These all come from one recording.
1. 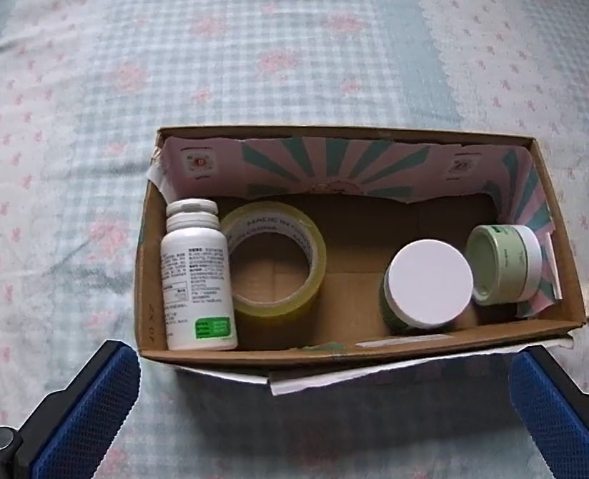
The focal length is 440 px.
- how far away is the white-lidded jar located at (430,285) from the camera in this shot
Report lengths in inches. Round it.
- Roughly 13 in from the viewpoint.
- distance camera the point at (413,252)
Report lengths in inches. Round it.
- The camera is 13 in from the point at (413,252).
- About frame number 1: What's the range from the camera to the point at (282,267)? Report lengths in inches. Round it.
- I'd say 15 in.
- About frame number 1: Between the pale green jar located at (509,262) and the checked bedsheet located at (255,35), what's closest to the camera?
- Closer: the pale green jar
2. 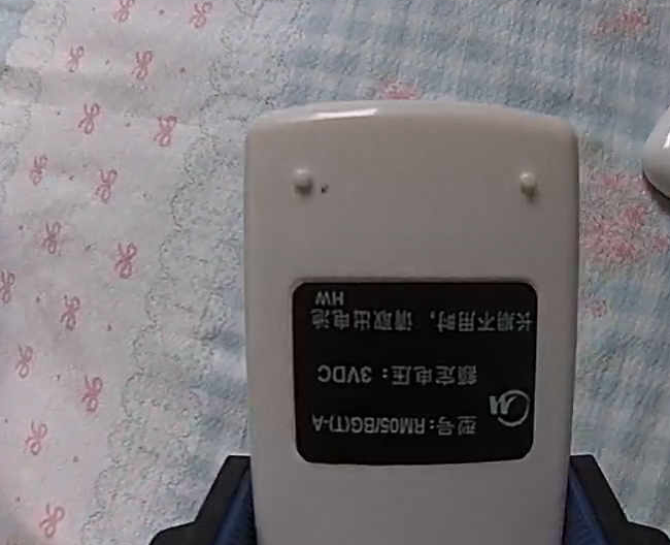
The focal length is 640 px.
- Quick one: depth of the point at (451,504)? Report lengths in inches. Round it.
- I'd say 4 in.
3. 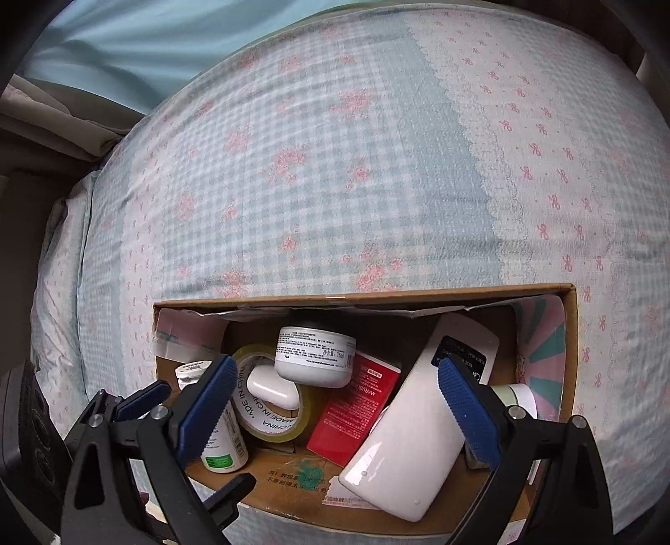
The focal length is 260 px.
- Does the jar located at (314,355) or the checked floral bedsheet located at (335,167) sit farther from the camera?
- The checked floral bedsheet is the farther one.
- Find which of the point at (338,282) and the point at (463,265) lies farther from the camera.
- The point at (338,282) is the farther one.
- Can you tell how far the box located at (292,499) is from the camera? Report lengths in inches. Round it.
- Estimated at 6 in.
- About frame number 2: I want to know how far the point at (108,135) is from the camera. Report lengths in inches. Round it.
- Roughly 11 in from the viewpoint.
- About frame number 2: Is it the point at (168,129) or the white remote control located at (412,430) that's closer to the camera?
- The white remote control located at (412,430), I think.
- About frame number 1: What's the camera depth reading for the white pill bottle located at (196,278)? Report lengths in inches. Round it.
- Maybe 11 in.
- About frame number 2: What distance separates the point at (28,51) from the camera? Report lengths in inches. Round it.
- The depth is 12 in.
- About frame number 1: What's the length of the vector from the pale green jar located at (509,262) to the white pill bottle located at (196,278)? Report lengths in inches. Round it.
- About 9 in.
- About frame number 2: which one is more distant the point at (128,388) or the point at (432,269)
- The point at (128,388), it's more distant.
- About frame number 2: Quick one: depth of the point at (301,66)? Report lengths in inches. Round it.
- Around 10 in.
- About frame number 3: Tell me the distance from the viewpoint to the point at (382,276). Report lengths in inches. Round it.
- Roughly 8 in from the viewpoint.
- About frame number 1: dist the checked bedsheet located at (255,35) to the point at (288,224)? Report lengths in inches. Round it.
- The distance is about 10 in.
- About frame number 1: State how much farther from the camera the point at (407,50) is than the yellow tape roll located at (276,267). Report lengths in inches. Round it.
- Roughly 4 in.
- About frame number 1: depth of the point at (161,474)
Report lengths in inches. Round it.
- Close to 12 in.
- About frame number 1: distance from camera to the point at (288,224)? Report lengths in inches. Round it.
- Roughly 14 in from the viewpoint.
